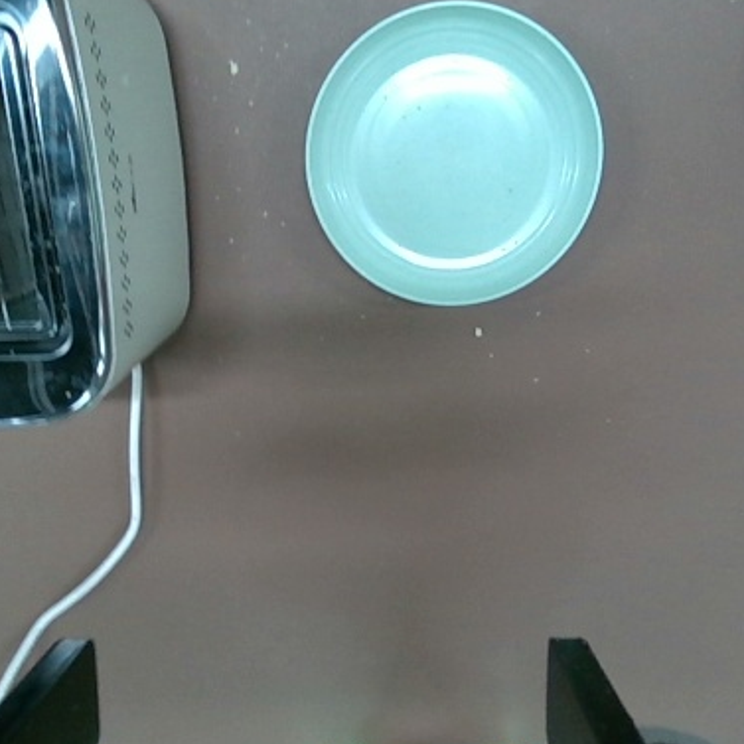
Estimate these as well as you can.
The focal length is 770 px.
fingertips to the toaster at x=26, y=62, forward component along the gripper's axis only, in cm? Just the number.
20.6
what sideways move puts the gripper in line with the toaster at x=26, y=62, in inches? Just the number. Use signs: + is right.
-6.0
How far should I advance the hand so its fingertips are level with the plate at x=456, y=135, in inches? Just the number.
14.9
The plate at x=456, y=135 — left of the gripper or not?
No
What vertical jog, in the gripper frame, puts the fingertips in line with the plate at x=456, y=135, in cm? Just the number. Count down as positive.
-18.8
